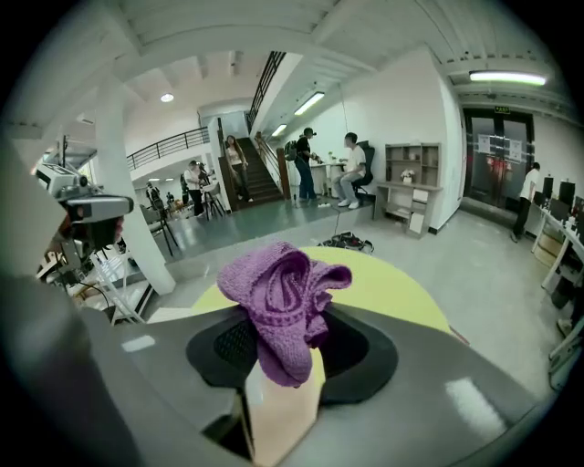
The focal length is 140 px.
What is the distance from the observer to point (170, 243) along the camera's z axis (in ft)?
6.317

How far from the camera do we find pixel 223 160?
2709 mm

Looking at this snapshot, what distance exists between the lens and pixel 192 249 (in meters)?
1.618

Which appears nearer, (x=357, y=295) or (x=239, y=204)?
(x=357, y=295)

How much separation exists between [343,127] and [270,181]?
2.392 meters

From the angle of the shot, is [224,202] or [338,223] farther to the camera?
[224,202]

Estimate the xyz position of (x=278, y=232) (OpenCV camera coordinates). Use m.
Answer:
(-0.173, -0.025, 1.739)

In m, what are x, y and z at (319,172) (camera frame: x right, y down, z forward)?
(0.684, -1.527, 3.222)

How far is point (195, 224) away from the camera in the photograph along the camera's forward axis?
2680 mm

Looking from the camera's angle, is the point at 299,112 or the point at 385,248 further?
the point at 299,112

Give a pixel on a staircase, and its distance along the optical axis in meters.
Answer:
(259, 181), 3.824 meters

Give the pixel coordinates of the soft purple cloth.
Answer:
(279, 306)

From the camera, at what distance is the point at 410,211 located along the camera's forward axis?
155.9 cm

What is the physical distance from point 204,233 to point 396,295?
252.1cm

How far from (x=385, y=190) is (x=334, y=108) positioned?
223.9 cm

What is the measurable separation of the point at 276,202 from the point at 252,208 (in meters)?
0.573

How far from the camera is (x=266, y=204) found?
318.2cm

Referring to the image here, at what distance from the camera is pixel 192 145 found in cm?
487.5

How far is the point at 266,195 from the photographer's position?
141.19 inches
